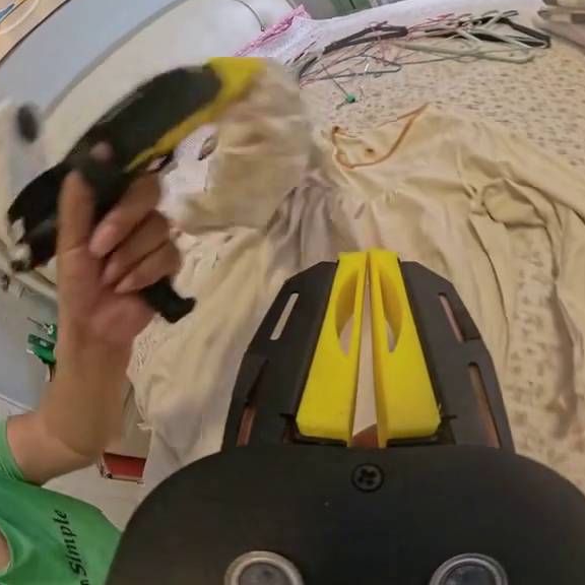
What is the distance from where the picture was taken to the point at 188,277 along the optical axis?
598mm

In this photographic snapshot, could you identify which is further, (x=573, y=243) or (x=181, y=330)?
(x=181, y=330)

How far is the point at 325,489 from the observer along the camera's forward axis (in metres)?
0.047

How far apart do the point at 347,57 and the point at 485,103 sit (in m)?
0.692

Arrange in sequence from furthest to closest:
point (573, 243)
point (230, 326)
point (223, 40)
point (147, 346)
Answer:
point (223, 40)
point (147, 346)
point (230, 326)
point (573, 243)

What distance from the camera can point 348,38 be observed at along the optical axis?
0.870 m

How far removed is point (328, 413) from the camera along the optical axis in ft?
0.215

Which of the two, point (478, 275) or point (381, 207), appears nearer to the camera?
point (478, 275)

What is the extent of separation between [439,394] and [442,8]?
133.6 centimetres

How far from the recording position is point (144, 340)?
2.149ft

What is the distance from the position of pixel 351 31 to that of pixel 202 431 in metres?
1.493

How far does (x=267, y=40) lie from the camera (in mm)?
1246

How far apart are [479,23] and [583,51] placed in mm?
340

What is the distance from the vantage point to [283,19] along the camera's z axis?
125.2 centimetres

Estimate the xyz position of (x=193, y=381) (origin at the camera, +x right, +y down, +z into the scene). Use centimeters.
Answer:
(-17.9, 15.6, 49.1)

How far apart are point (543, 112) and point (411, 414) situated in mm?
545

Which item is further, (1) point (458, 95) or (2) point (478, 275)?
(1) point (458, 95)

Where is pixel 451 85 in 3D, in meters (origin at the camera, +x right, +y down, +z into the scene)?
(0.318, -0.444, 0.436)

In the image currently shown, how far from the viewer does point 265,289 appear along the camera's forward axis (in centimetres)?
49.0

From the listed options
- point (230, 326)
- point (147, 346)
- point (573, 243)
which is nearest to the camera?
point (573, 243)

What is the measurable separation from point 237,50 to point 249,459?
1791 millimetres

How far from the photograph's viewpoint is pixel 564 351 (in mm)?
184

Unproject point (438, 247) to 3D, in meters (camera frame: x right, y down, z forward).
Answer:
(0.182, -0.056, 0.322)
